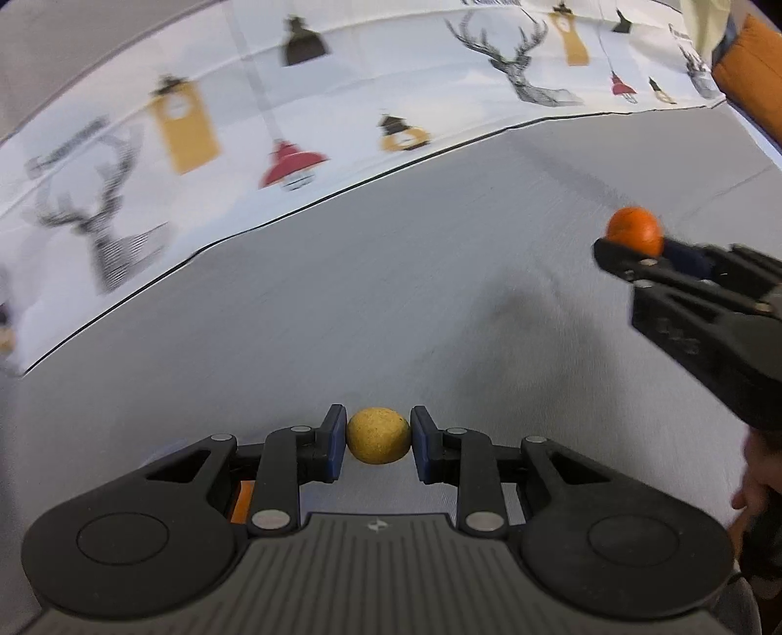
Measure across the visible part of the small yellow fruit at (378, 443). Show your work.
True span: about 2.2 cm
Edges: (378, 407), (378, 464)
Apparent span = 464 - 407 = 57 px
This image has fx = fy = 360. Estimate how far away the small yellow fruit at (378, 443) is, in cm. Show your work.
Depth = focal length * true span / apparent span = 360 * 2.2 / 57 = 13.9 cm
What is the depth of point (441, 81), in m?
0.40
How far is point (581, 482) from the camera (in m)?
0.07
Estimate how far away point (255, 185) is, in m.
0.38
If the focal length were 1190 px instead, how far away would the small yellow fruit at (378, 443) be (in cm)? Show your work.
Depth = focal length * true span / apparent span = 1190 * 2.2 / 57 = 45.9 cm
